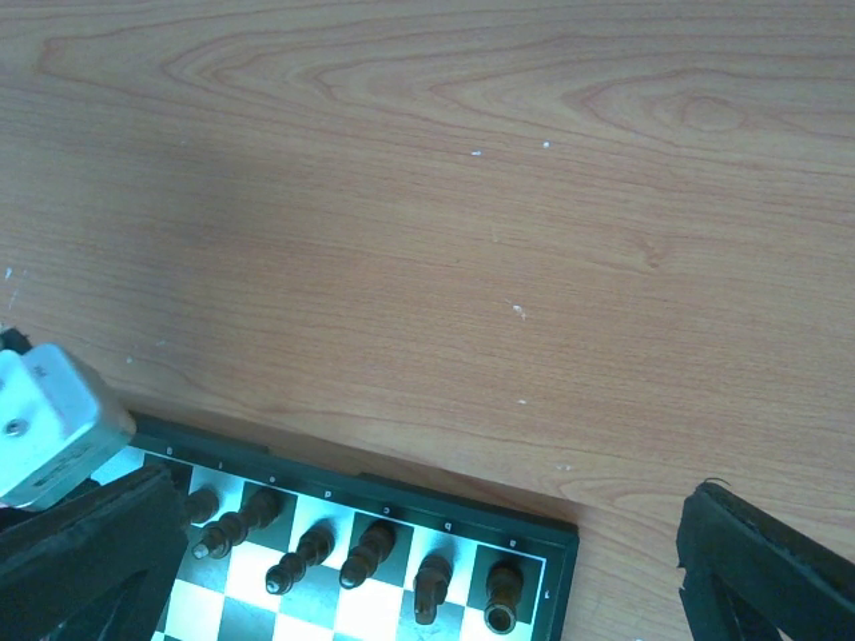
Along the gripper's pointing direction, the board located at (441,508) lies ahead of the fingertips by 11.9 centimeters.
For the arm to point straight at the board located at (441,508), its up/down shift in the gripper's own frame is 12.2 centimeters down.
